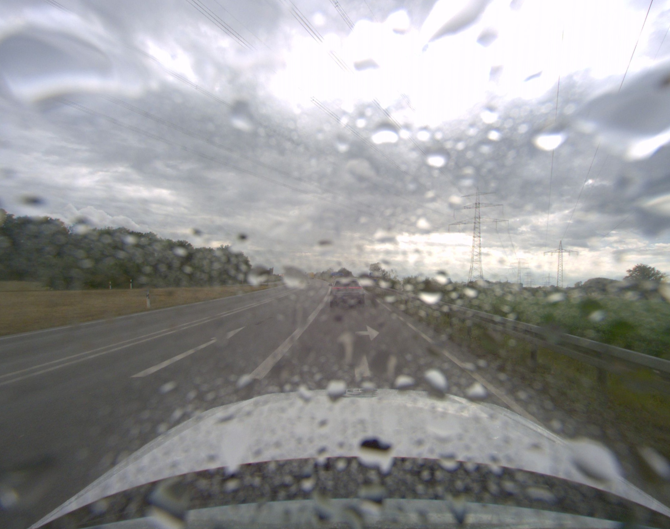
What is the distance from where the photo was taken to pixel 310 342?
6958mm

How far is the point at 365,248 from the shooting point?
66876 millimetres

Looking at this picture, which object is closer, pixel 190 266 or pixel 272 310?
pixel 272 310

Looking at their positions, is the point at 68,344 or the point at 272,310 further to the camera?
the point at 272,310

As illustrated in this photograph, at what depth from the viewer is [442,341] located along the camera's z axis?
260 inches

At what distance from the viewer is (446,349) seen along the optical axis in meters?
5.90

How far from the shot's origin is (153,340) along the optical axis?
7.71m

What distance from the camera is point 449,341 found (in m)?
6.55

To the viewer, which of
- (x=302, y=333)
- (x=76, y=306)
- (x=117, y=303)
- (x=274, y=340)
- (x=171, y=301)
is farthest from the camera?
(x=171, y=301)

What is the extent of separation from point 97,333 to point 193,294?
20338 mm

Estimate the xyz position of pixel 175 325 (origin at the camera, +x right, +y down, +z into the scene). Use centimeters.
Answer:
(-520, 199, 996)

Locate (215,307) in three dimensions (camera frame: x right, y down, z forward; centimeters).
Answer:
(-622, 224, 1582)

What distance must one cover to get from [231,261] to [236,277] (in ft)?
18.2

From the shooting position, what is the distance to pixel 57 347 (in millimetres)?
7300

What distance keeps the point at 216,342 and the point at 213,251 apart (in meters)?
74.9

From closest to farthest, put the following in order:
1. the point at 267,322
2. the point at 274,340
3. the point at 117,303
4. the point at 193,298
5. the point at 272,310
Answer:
the point at 274,340
the point at 267,322
the point at 272,310
the point at 117,303
the point at 193,298

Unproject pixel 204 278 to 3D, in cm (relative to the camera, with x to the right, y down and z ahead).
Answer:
(-3015, 322, 7051)

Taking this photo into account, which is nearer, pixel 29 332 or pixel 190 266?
pixel 29 332

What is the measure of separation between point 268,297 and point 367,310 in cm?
1113

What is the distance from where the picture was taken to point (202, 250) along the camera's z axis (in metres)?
75.4

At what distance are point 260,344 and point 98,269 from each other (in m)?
60.1

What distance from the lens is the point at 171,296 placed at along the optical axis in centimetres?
2417

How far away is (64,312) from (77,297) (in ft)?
37.7
